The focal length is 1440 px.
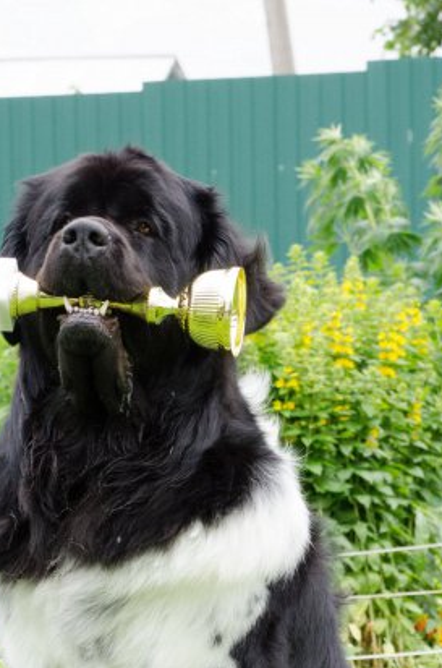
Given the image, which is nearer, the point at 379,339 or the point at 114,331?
the point at 114,331

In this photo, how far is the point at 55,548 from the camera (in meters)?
3.11

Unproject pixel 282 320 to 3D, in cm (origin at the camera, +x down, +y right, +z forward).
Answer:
(-6, 25, 597)

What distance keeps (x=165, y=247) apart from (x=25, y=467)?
0.59m

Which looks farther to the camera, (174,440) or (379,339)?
(379,339)

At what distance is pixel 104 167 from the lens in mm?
3289

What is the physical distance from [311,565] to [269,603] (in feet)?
0.77

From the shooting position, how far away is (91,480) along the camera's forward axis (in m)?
3.15

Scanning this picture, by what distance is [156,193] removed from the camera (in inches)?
129

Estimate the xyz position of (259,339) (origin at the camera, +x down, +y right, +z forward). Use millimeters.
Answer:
(24, 160, 5938)

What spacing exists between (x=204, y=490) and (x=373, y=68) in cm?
839

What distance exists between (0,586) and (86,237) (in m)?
0.81

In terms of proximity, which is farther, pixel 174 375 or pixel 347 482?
pixel 347 482

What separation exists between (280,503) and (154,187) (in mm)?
767

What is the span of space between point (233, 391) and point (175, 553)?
18.5 inches

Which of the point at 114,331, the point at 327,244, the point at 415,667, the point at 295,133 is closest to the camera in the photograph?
the point at 114,331

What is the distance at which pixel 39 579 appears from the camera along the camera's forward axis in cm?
310

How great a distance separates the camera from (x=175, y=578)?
2986mm

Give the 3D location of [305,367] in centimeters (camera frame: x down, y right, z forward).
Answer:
(13, 34, 575)

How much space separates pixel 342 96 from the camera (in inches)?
443

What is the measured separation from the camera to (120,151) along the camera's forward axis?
3.38 meters

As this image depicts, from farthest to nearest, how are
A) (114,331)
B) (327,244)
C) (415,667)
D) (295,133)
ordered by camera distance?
(295,133), (327,244), (415,667), (114,331)

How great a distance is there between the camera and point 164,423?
3176mm
